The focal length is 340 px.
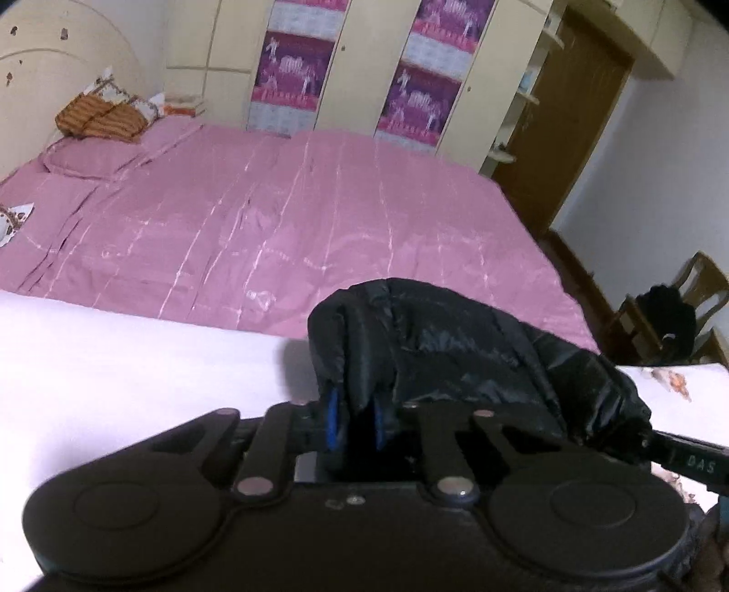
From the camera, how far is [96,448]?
0.389 feet

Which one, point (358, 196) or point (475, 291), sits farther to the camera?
point (358, 196)

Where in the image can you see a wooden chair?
(705, 278)

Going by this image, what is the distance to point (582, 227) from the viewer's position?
2609 millimetres

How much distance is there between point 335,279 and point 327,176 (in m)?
0.513

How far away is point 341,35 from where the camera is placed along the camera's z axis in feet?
4.554

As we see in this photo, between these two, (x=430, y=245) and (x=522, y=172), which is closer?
(x=430, y=245)

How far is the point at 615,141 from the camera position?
6.880 ft

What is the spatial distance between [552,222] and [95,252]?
11.636 feet

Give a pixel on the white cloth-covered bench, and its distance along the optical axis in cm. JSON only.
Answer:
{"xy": [114, 364], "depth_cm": 15.2}

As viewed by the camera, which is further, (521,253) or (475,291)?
(521,253)

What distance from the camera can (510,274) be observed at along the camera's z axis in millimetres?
915

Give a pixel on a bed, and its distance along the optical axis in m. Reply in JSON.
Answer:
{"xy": [273, 218], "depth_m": 0.791}

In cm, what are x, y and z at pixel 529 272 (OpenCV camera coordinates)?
(53.4, -12.2, 96.0)

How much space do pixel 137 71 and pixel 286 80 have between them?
845 mm

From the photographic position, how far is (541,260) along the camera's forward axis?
105.3 centimetres

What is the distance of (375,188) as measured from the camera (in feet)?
3.463

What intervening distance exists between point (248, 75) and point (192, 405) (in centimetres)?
200.3

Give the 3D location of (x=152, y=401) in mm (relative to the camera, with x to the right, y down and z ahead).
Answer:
(-106, 46, 149)

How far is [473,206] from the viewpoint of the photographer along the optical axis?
1200mm
